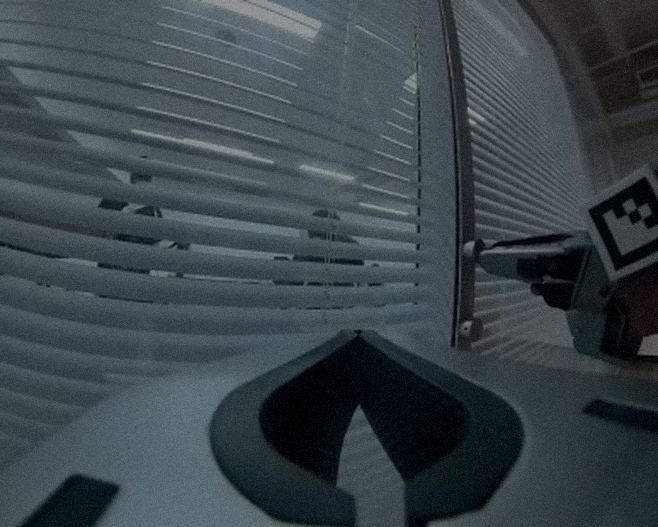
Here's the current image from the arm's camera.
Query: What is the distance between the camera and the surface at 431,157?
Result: 28.1 cm.
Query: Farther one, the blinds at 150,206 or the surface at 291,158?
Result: The surface at 291,158.
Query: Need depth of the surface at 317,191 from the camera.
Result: 22.2 cm.
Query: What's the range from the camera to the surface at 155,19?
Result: 13.9 cm.
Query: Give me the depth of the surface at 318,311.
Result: 23.1 cm.
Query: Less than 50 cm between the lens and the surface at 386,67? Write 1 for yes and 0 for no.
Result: 1
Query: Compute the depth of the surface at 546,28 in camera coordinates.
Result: 61.0 cm.
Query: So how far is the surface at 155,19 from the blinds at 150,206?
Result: 16.7 cm.
